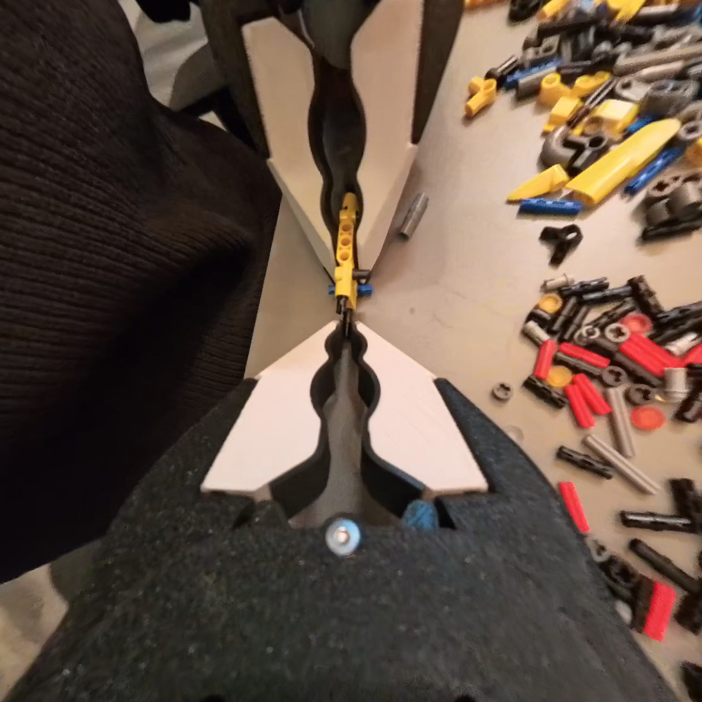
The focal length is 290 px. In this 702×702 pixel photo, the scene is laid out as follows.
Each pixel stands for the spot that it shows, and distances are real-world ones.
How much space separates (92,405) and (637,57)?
0.314m

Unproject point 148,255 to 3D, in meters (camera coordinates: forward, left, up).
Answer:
(0.164, 0.113, 0.053)

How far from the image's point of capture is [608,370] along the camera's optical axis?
110 mm

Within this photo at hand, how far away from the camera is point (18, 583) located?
1258mm

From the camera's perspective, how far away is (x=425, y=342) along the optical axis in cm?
14.2

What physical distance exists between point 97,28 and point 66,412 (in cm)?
19.4

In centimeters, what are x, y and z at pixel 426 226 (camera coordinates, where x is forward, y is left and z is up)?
(15.6, -4.0, 6.6)

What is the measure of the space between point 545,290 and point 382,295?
0.240 ft

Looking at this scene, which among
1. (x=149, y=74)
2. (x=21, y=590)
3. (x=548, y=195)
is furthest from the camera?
(x=21, y=590)

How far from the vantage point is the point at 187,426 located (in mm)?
210

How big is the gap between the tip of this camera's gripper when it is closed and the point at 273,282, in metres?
0.065

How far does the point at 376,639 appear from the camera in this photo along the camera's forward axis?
0.041 meters

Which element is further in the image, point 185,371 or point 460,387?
point 185,371

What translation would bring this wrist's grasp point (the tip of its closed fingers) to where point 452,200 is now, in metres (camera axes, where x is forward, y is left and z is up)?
(0.002, -0.053, 0.064)

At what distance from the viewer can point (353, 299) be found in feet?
0.491

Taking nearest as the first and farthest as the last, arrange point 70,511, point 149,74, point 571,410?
point 571,410 → point 70,511 → point 149,74

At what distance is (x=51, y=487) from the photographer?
0.163m

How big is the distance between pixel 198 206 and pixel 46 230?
0.103 m

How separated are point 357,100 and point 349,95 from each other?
0.095 m

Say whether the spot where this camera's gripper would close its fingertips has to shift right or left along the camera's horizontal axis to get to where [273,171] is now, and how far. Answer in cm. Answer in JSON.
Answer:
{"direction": "left", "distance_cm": 3.4}

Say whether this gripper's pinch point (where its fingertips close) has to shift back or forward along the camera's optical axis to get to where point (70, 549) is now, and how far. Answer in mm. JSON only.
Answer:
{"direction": "forward", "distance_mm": 47}

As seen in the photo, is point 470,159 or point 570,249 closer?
point 570,249

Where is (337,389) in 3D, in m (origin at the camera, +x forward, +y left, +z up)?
(0.153, 0.007, -0.020)

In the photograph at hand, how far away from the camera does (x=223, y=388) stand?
0.215m

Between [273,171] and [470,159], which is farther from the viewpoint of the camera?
[470,159]

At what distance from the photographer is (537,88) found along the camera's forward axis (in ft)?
0.488

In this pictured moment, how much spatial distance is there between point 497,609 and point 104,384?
20.9 cm
